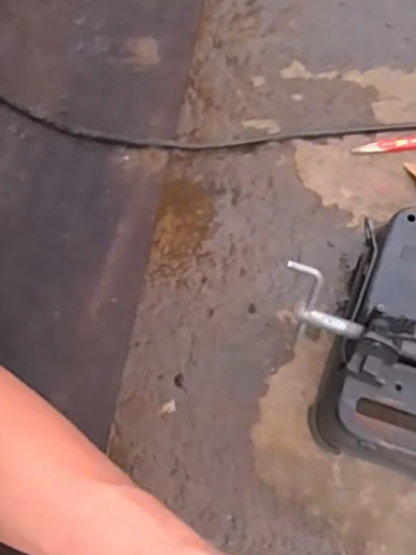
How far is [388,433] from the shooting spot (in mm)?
598

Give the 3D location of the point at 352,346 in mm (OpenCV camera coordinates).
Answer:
(136, 66, 605)

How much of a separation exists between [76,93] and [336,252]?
341mm

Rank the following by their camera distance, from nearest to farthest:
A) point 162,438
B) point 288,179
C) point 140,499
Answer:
1. point 140,499
2. point 162,438
3. point 288,179

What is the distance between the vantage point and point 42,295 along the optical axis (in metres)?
0.70

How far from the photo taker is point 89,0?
2.650 ft

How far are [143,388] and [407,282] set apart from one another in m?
0.29

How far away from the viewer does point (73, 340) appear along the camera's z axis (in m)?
0.68

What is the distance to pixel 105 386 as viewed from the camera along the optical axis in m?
0.67

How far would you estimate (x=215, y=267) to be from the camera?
2.390ft

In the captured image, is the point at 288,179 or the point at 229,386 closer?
the point at 229,386

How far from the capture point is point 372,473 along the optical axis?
2.142 ft

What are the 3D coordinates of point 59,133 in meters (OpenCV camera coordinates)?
(-0.160, -0.153, 0.763)

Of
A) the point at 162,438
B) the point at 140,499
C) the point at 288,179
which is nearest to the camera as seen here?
the point at 140,499

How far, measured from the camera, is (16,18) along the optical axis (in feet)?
2.61

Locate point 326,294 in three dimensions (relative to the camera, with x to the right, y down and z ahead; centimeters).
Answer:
(13.0, 1.9, 70.8)

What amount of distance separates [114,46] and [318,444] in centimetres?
50.4

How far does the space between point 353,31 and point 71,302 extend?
0.47 meters

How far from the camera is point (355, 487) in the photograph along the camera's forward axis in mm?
651

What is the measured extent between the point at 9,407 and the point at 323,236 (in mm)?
444

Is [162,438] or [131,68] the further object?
[131,68]

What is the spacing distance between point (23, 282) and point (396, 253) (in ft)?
1.27

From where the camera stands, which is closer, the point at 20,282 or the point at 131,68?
the point at 20,282
